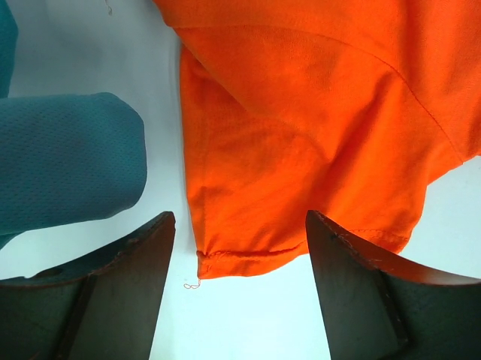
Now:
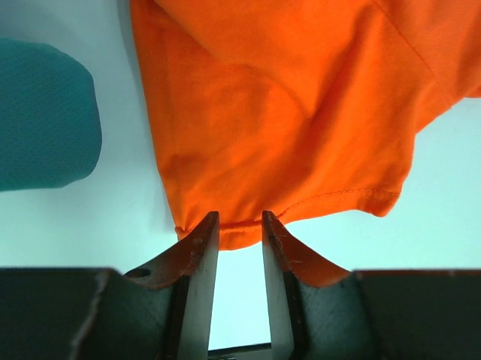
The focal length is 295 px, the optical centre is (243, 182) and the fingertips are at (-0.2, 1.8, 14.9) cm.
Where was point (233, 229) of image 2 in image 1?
[249, 258]
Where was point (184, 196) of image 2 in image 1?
[208, 224]
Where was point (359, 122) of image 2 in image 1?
[374, 171]
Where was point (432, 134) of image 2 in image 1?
[444, 185]
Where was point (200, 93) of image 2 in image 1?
[232, 136]
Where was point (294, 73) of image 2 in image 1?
[317, 125]
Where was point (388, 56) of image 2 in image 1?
[405, 117]
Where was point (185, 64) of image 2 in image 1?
[220, 111]
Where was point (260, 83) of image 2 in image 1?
[285, 131]
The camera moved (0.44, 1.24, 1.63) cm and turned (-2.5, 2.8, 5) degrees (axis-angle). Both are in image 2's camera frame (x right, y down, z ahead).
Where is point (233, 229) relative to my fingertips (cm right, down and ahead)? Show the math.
Match in image 1: (249, 258)
Lens distortion: small
Without the rotation = (249, 258) rotated by (2.5, -2.8, -5) degrees = (241, 244)
Disparity in y = 244 − 229 = 15 px
Pixels from centre = 244 − 182 = 62 px
Depth = (focal length × move down − pixels from centre × move ahead) ÷ disparity = (295 × 1.24 − 62 × 1.63) ÷ 15 = (365.8 − 101.06) ÷ 15 = 264.74 ÷ 15 = 17.6 cm
Right of the camera = (x − centre x) × depth ÷ focal length = (233 − 243) × 17.6 ÷ 295 = -0.6 cm
Down from the camera = (y − centre y) × depth ÷ focal length = (229 − 182) × 17.6 ÷ 295 = 2.8 cm
From the fingertips = (right, down, depth) − fingertips = (-0.6, 2.8, 17.6) − (-0.2, 1.8, 14.9) = (-0.4, 1.0, 2.7) cm
Between the fingers? no
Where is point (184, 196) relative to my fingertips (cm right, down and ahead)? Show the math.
Match in image 1: (208, 224)
Lens distortion: small
Without the rotation = (208, 224) rotated by (2.5, -2.8, -5) degrees = (197, 215)
Disparity in y = 215 − 196 = 19 px
Pixels from centre = 215 − 182 = 33 px
Depth = (focal length × move down − pixels from centre × move ahead) ÷ disparity = (295 × 1.24 − 33 × 1.63) ÷ 19 = (365.8 − 53.79) ÷ 19 = 312.01 ÷ 19 = 16.4 cm
Right of the camera = (x − centre x) × depth ÷ focal length = (184 − 243) × 16.4 ÷ 295 = -3.3 cm
Down from the camera = (y − centre y) × depth ÷ focal length = (196 − 182) × 16.4 ÷ 295 = 0.8 cm
From the fingertips = (right, down, depth) − fingertips = (-3.3, 0.8, 16.4) − (-0.2, 1.8, 14.9) = (-3.1, -1.0, 1.5) cm
Between the fingers? no
